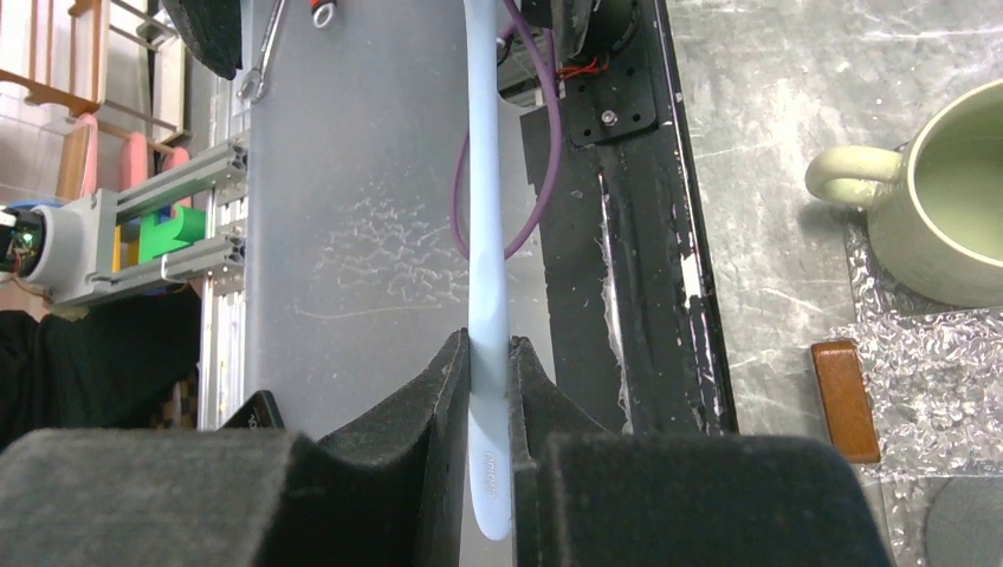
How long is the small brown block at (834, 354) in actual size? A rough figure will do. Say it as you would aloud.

Six centimetres

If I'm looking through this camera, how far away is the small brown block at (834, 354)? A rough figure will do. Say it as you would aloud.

Twenty-five centimetres

